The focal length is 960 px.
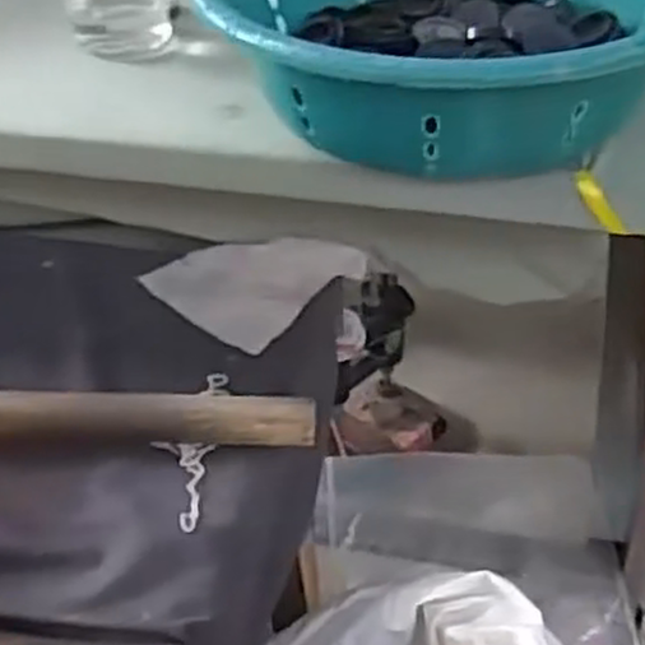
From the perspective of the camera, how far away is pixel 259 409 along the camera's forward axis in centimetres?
58.7

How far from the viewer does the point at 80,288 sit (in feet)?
2.365

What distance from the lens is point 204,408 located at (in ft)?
1.965

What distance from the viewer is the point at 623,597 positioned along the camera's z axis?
2.868 feet

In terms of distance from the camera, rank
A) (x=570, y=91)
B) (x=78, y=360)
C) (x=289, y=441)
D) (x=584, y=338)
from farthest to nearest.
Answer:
(x=584, y=338) → (x=78, y=360) → (x=289, y=441) → (x=570, y=91)

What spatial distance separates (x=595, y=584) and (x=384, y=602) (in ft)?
1.182

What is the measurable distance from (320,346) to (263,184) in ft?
0.669

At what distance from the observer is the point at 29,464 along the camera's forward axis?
0.593 meters

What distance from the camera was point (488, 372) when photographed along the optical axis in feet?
4.190

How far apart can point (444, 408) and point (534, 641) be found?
72.1cm

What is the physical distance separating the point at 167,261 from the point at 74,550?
0.907 feet

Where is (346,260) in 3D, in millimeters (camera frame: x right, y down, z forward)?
(18, -45, 714)

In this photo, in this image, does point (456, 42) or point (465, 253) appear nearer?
point (456, 42)

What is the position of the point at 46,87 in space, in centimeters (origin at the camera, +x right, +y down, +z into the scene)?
(-17.0, -14.5, 60.4)

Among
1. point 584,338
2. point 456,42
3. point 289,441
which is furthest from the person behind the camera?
point 584,338

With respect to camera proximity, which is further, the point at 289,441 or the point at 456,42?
the point at 289,441

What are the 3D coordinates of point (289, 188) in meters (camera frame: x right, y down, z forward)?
(-0.017, -0.072, 0.520)

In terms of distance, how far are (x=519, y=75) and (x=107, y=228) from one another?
0.453m

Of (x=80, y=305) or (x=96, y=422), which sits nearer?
(x=96, y=422)

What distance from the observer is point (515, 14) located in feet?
1.795

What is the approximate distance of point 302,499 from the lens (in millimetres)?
691

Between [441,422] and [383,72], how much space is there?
3.011 feet

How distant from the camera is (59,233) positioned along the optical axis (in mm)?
777
